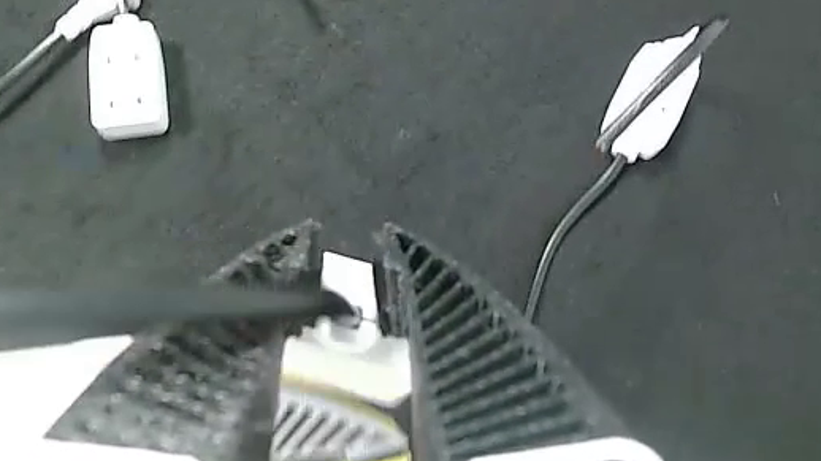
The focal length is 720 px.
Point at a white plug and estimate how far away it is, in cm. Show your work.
Location: (127, 92)
Opposite edges: (89, 80), (163, 73)
Size in the image = √((163 − 89)² + (80 − 73)²) = 74 px
Real size ≈ 3.2 cm
Distance from the camera = focal length × real size ÷ size in the image = 720 × 3.2 ÷ 74 = 31.1 cm
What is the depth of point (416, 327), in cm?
10.5
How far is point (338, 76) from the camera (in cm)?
35.1
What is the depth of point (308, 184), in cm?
32.9
